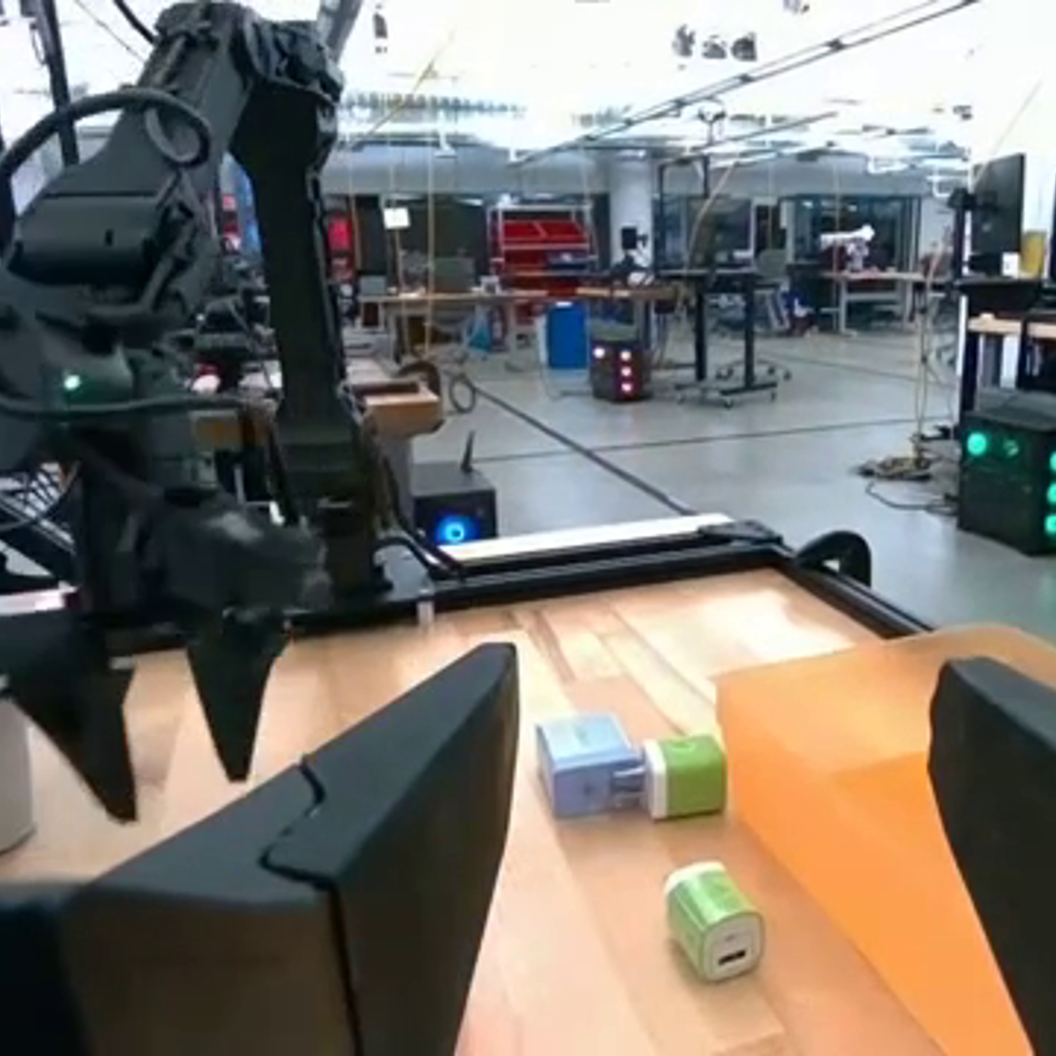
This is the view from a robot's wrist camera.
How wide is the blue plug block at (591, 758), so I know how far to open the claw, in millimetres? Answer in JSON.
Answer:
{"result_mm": 49}
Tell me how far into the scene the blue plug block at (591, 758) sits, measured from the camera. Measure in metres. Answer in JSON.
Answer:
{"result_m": 0.485}
